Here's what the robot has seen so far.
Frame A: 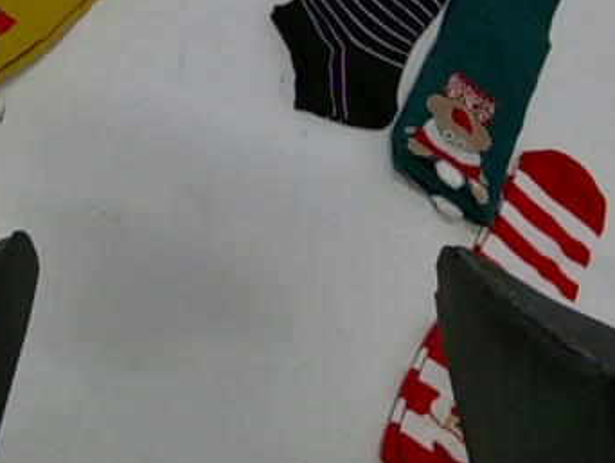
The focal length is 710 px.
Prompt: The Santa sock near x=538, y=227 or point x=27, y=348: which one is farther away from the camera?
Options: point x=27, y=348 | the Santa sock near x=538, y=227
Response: the Santa sock near x=538, y=227

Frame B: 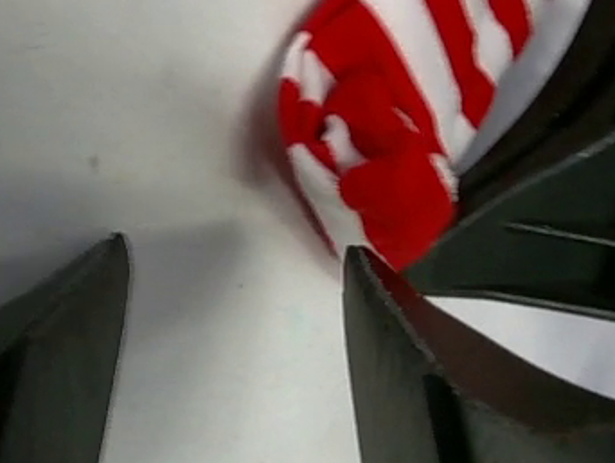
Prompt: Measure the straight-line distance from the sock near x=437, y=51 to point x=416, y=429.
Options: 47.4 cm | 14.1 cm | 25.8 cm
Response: 14.1 cm

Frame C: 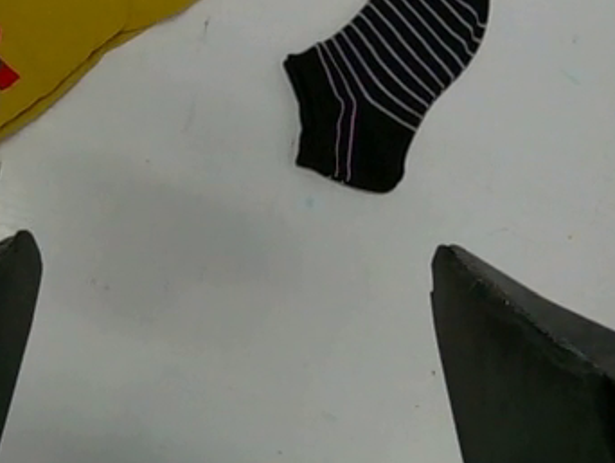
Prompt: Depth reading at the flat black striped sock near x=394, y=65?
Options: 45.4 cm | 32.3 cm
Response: 45.4 cm

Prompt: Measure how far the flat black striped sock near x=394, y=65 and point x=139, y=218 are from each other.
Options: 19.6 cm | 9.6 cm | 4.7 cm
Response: 19.6 cm

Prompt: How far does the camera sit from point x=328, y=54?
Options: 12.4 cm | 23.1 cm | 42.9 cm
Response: 42.9 cm

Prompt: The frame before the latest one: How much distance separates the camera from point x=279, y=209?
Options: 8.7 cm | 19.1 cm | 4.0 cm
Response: 19.1 cm

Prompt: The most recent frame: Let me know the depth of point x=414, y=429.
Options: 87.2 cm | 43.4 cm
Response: 43.4 cm

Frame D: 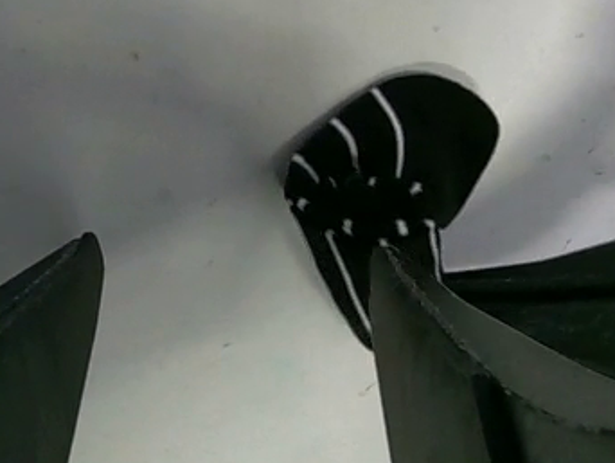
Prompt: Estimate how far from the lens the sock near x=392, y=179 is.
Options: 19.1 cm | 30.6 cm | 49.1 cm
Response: 19.1 cm

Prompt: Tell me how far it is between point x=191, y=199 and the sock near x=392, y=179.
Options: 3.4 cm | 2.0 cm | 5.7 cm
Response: 5.7 cm

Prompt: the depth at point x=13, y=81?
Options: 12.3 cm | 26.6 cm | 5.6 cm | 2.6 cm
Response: 12.3 cm

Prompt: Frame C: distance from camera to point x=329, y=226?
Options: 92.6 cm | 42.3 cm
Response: 42.3 cm

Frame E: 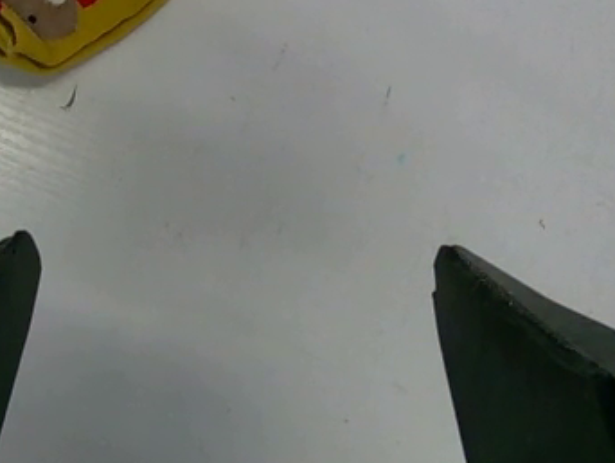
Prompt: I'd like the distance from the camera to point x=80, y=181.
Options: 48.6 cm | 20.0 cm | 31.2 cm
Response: 31.2 cm

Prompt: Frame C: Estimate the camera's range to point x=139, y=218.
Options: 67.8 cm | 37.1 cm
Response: 37.1 cm

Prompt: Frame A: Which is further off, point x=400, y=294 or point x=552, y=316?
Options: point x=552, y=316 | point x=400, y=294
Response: point x=400, y=294

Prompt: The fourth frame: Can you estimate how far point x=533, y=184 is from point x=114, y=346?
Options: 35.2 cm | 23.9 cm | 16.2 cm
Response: 16.2 cm

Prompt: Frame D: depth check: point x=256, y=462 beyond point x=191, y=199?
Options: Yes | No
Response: Yes

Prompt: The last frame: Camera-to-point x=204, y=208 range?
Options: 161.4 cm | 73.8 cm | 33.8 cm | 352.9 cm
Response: 33.8 cm

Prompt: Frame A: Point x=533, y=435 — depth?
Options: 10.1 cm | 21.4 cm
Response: 10.1 cm

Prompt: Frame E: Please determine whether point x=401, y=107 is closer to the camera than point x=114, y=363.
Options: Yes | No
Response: No

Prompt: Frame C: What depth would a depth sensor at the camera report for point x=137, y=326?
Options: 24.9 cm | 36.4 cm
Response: 36.4 cm

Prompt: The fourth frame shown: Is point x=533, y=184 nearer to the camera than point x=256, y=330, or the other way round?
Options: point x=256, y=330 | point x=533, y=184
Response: point x=256, y=330

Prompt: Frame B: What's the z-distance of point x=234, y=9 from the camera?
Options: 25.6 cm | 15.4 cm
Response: 15.4 cm

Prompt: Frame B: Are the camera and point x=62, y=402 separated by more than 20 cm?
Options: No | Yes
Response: No

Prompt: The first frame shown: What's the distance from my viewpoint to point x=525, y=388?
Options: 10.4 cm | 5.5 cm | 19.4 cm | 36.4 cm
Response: 10.4 cm

